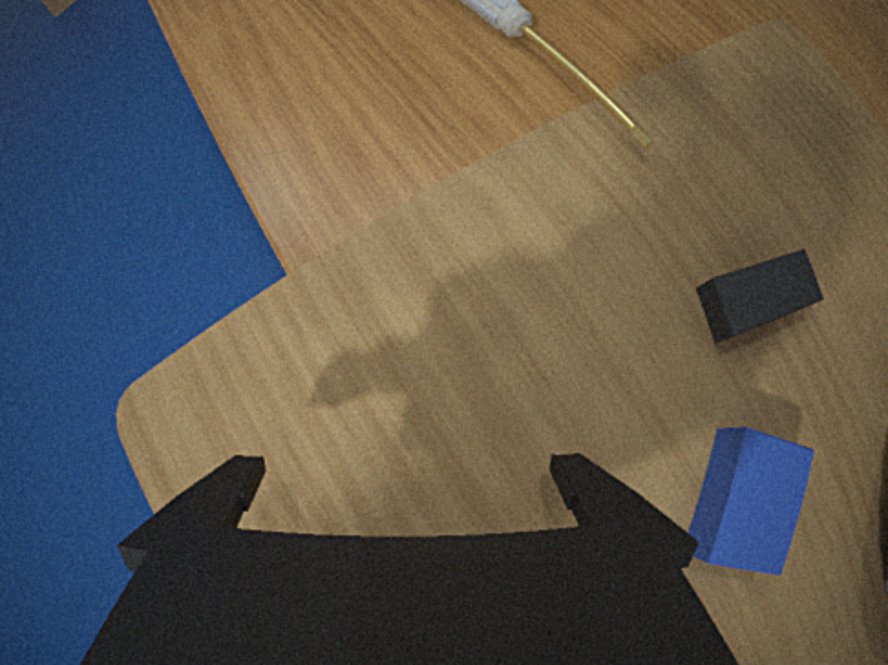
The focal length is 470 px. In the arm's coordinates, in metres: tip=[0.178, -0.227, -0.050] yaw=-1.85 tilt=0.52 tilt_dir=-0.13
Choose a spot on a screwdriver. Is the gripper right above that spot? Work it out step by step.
Screwdriver: pixel (508, 19)
Going straight down, the gripper lands at: (413, 461)
Offset right in the picture ≈ 0.045 m
Offset up in the picture ≈ 0.183 m
Picture right, in the arm's axes = (cos(yaw), sin(yaw)) = (cos(-1.85), sin(-1.85)) = (-0.276, -0.961)
Picture up, in the arm's axes = (-sin(yaw), cos(yaw)) = (0.961, -0.276)
Move = offset right · picture right + offset up · picture up = 0.045 · (-0.276, -0.961) + 0.183 · (0.961, -0.276) = (0.163, -0.094) m
Goal = tip + move = (0.178, -0.227) + (0.163, -0.094) = (0.341, -0.321) m
Distance to move = √(0.163² + (-0.094)²) = 0.188 m
Lined up (within 0.02 m)? 0.188 ≥ 0.02, so no
